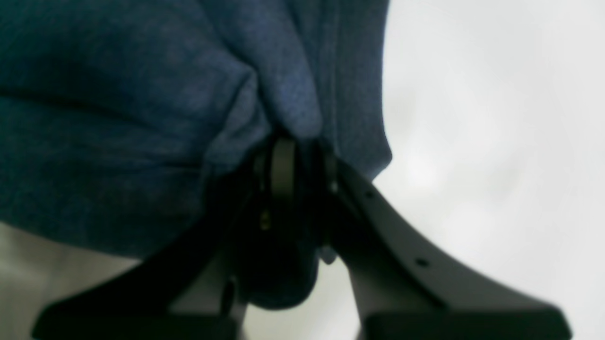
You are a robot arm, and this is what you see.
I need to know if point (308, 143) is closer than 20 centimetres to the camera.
yes
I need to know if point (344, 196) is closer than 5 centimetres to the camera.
no
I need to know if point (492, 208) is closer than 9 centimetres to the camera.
no
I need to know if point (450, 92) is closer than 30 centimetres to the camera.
yes
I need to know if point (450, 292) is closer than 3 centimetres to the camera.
no
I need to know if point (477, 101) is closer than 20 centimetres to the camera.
yes
